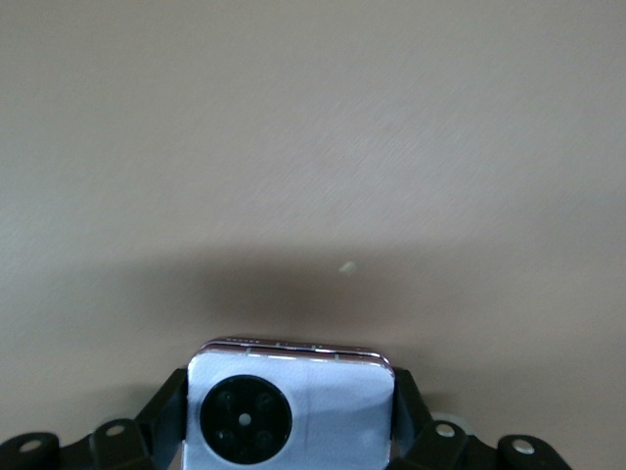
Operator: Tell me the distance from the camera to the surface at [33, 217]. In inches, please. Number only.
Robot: 5.9
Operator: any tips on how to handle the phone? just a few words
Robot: grip it gently, avoid the lenses
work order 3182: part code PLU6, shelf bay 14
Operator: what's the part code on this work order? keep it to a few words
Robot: it's PLU6
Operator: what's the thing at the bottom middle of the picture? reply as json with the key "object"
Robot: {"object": "phone"}
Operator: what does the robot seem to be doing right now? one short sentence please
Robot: it seems to be holding a phone between its gripper fingers.
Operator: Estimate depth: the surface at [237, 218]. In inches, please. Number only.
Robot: 5.8
